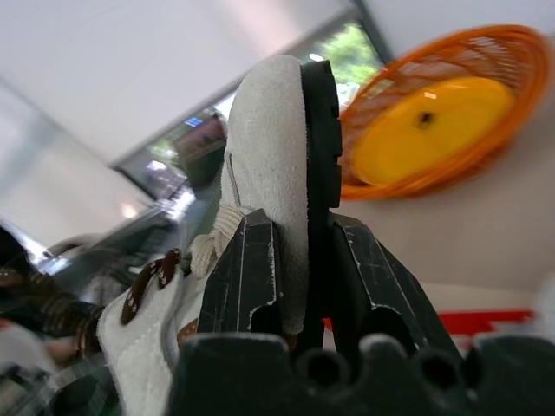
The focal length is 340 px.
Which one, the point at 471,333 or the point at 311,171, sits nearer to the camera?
the point at 311,171

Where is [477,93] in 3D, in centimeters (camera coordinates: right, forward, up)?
(22.1, 36.9, 12.5)

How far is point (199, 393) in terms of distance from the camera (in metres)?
0.05

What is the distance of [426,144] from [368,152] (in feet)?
0.25

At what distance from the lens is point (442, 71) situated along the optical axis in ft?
1.34

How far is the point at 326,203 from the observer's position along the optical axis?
8.6 centimetres

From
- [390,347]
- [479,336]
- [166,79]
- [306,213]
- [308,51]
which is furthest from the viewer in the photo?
[166,79]

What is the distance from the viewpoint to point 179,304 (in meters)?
0.12

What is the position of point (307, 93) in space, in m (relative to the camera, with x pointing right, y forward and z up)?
(0.009, 0.091, 0.030)

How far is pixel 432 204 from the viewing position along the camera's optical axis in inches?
14.40

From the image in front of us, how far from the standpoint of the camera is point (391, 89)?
1.498ft

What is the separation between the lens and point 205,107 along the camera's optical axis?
0.96 metres

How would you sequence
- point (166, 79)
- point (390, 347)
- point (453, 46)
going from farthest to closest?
1. point (166, 79)
2. point (453, 46)
3. point (390, 347)

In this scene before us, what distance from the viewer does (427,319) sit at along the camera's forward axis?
2.46 inches

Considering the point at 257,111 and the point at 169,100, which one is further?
the point at 169,100

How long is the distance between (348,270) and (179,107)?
40.39 inches

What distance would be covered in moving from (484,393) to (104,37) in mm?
1128

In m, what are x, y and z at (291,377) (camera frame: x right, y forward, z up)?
(0.003, 0.051, -0.025)

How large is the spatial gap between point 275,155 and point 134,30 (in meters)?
0.97

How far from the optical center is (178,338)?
10.9cm

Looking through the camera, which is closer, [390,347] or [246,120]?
[390,347]

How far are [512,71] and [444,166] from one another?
13.0cm

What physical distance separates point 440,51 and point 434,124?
0.08 meters
